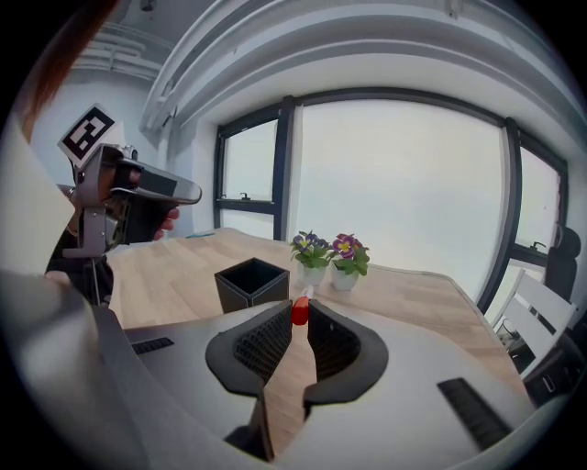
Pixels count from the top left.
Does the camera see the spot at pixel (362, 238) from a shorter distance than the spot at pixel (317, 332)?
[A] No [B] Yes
A
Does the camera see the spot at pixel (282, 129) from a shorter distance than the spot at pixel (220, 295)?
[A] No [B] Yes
A
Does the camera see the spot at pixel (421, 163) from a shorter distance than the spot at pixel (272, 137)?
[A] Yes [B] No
A
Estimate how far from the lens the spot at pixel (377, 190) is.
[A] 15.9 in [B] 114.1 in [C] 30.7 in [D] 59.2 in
C
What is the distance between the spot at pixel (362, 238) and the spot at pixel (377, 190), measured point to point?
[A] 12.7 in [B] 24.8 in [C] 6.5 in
A
